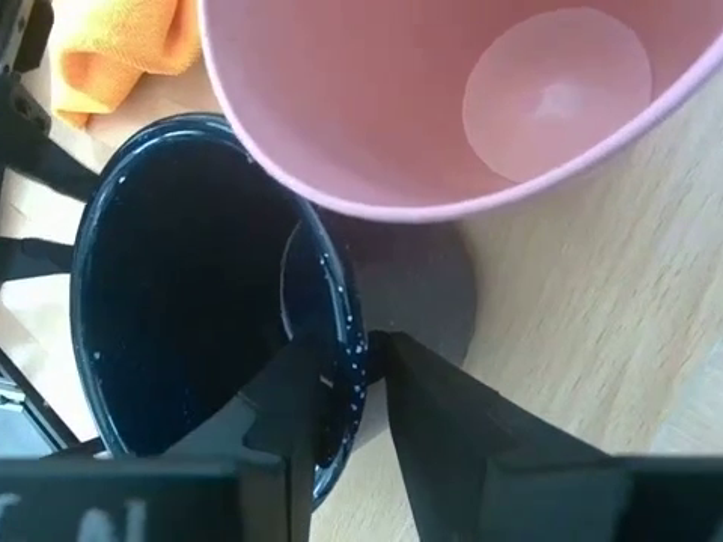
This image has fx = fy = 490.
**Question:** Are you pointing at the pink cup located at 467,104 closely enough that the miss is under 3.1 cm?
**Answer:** No.

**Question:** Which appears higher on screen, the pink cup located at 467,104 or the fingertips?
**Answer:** The pink cup located at 467,104.

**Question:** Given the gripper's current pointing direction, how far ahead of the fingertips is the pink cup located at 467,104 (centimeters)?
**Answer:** 8.3 cm.

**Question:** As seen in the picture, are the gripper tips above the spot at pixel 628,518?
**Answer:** Yes.

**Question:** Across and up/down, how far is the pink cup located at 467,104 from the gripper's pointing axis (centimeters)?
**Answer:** Right: 4.2 cm, up: 5.0 cm.

